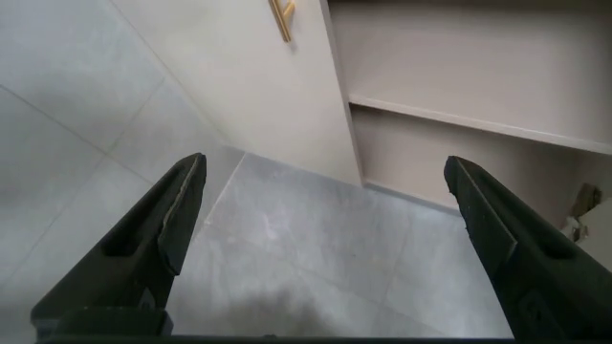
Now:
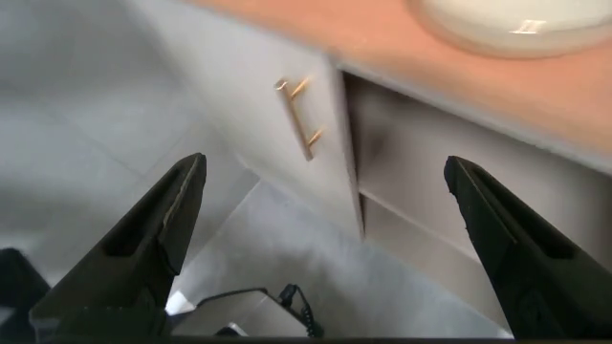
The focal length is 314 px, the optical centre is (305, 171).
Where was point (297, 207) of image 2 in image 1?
[288, 177]
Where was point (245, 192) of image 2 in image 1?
[229, 173]
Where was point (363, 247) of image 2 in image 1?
[365, 200]
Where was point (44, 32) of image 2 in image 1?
out of view
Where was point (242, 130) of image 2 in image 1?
[213, 66]
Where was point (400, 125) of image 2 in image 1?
[380, 30]
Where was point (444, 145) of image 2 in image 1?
[430, 38]
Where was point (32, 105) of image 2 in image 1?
out of view
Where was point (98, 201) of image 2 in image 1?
[61, 180]
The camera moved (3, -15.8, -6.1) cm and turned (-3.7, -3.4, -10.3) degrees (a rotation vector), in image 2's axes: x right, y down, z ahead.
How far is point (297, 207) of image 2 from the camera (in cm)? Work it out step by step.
Same point in image 1: (288, 177)
Lens distortion: small
Corrected for the turn = (288, 177) rotated by (3.7, 3.4, 10.3) degrees = (308, 155)
Disparity in y = 155 - 207 = -52 px
Pixels from centre = 155 - 171 = -16 px
Depth = (focal length · move down - pixels from centre · move ahead) / disparity = (314 · (-15.8) - (-16) · (-6.1)) / (-52) = (-4961.2 - 97.6) / (-52) = -5058.8 / (-52) = 97.3 cm
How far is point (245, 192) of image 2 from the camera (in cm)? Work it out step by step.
Same point in image 1: (229, 173)
Lens distortion: small
Corrected for the turn = (229, 173) rotated by (3.7, 3.4, 10.3) degrees = (251, 141)
Disparity in y = 141 - 192 = -51 px
Pixels from centre = 141 - 171 = -30 px
Depth = (focal length · move down - pixels from centre · move ahead) / disparity = (314 · (-15.8) - (-30) · (-6.1)) / (-51) = (-4961.2 - 183) / (-51) = -5144.2 / (-51) = 100.9 cm
